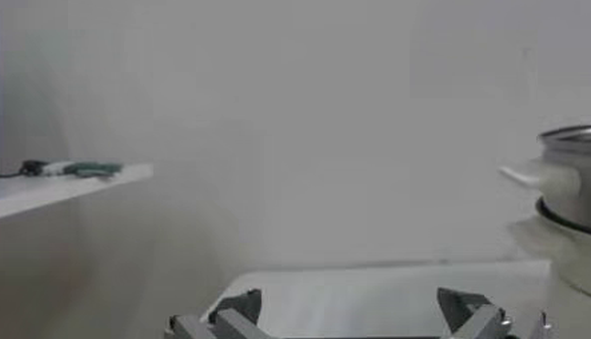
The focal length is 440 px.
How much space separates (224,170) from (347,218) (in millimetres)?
225

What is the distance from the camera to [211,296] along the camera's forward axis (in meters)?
0.801

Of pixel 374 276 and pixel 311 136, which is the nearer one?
pixel 374 276

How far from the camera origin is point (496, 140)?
0.663 metres

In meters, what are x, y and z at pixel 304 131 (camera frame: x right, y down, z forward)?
(0.017, -0.061, 0.726)

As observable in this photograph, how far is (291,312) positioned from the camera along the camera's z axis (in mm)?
584

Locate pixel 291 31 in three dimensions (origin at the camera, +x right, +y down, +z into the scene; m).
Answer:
(-0.005, -0.218, 0.710)

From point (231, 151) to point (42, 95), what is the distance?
1.191 feet

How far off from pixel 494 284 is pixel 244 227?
16.27 inches

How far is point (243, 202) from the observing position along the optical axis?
0.764 m

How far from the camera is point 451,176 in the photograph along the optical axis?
2.245 ft

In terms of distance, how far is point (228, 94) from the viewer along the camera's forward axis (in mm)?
745

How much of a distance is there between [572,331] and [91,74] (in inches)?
31.47

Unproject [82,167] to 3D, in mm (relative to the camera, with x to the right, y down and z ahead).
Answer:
(-292, -2, 624)

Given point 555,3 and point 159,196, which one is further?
point 159,196

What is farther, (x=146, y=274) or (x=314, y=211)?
(x=146, y=274)

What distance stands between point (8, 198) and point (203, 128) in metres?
0.358

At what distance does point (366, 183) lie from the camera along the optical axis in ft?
2.344

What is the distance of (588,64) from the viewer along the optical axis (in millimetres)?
622

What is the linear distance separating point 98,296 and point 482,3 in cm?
84.4

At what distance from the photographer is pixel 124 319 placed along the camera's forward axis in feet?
2.778
